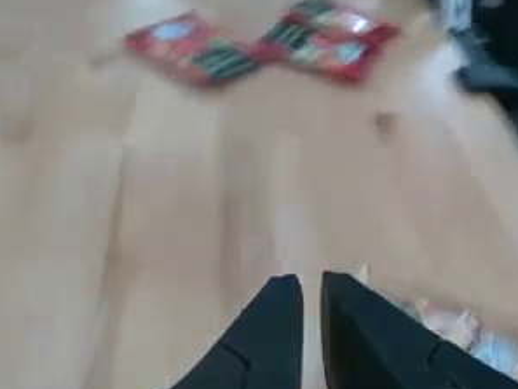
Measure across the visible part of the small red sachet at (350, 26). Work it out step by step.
Real size ≈ 7.5 cm
Edges: (295, 4), (386, 40)
Size in the image = √((386 − 295)² + (40 − 4)²) = 98 px
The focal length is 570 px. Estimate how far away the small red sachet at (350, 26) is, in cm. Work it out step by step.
Distance = focal length × real size / size in the image = 570 × 7.5 / 98 = 43.6 cm
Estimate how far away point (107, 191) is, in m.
0.258
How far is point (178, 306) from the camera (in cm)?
21.7
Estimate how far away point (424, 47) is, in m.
0.422
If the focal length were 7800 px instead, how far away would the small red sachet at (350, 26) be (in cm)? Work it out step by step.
Distance = focal length × real size / size in the image = 7800 × 7.5 / 98 = 596.9 cm
